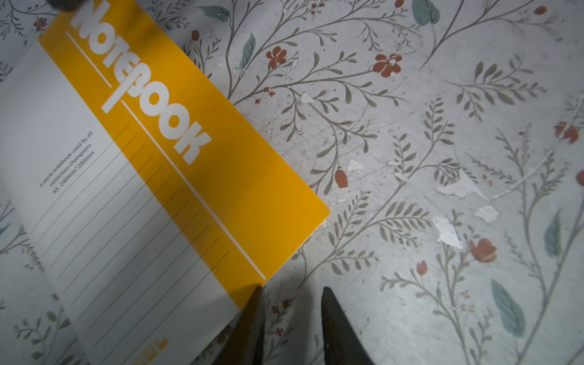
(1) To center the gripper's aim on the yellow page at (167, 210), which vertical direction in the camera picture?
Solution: up
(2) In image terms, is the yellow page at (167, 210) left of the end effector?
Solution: Yes.
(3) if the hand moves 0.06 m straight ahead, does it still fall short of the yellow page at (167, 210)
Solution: No.
